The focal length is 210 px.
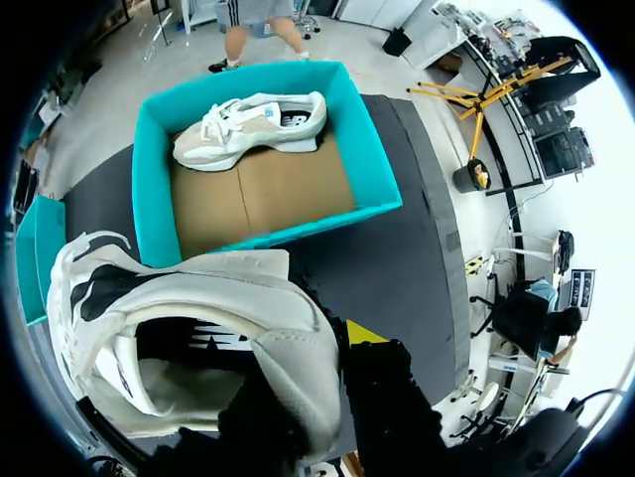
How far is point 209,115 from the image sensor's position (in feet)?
0.790

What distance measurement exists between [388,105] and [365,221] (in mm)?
346

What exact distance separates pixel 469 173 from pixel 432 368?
1496 millimetres

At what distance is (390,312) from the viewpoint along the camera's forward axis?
43.5cm

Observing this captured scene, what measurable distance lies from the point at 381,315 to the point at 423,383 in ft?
0.976

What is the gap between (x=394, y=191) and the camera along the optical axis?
0.290 m

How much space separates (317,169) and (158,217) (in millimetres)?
303

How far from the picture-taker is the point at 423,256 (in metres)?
0.467

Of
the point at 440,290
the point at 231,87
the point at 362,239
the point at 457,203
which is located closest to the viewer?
the point at 231,87

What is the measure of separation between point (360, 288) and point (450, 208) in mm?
347

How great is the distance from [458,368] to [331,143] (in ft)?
2.534

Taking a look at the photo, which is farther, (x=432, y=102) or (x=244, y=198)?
(x=432, y=102)

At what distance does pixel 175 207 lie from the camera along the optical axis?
308 millimetres

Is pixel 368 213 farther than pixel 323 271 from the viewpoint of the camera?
No

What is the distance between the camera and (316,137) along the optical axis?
0.369 metres

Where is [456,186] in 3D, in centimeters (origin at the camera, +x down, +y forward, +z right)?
(-50.8, 152.8, 109.0)

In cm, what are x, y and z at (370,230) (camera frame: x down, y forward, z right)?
(-3.1, 42.7, 8.1)

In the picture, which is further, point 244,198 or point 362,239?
point 362,239

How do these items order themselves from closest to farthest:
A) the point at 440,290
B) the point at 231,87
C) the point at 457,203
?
the point at 231,87 → the point at 440,290 → the point at 457,203

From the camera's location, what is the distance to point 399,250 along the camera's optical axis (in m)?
0.447

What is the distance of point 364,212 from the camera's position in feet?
0.883

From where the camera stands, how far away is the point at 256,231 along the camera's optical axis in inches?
13.95

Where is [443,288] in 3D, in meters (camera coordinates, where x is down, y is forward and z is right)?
(0.116, 0.487, 0.295)
